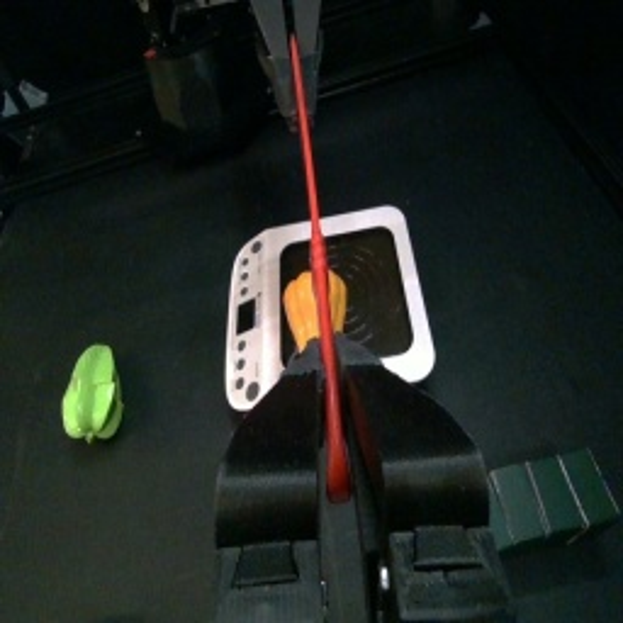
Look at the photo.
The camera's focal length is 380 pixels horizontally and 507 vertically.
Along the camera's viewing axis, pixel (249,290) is 38.2 centimeters out.
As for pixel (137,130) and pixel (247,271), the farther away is pixel (137,130).
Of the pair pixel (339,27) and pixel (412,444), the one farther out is pixel (339,27).
